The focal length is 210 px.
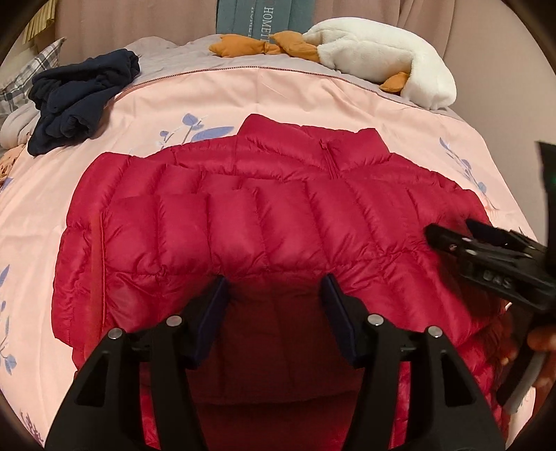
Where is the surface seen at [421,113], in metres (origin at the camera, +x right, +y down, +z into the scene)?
(0.394, -0.306, 0.421)

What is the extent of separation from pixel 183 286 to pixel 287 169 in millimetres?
132

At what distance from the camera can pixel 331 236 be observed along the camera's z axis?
0.430 feet

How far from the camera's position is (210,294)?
0.299 feet

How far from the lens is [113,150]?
246 mm

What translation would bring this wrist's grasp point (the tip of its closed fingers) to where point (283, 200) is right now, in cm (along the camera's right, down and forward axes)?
(0.5, -5.2, 1.3)

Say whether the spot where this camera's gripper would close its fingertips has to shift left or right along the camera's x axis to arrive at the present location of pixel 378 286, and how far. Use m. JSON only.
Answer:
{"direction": "right", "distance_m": 0.064}

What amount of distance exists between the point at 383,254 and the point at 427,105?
24.27 inches

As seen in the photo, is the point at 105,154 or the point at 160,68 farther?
the point at 160,68

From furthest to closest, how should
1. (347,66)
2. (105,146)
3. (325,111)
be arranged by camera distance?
(347,66) → (325,111) → (105,146)

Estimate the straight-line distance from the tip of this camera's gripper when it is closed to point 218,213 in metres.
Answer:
0.06

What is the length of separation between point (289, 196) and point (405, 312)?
111 millimetres

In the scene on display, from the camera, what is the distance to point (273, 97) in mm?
368

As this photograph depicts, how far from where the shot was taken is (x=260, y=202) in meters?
0.14

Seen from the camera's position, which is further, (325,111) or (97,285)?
(325,111)

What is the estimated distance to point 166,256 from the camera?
0.358 feet

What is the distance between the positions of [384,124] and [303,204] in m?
0.38

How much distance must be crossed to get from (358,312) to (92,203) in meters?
0.17

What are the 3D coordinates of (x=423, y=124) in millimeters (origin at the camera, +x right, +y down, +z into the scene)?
(398, -275, 428)

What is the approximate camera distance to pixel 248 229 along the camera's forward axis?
128 millimetres

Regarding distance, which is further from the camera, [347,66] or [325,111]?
[347,66]

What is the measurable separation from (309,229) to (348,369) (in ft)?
0.29

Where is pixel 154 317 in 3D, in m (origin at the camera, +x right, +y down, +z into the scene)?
(-0.065, 0.049, 0.093)

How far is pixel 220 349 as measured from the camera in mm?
93

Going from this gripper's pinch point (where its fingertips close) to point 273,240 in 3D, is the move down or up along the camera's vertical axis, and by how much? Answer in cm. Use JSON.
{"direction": "up", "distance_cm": 2.6}

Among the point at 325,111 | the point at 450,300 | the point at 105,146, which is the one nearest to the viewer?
the point at 450,300

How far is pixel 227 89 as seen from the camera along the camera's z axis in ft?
1.14
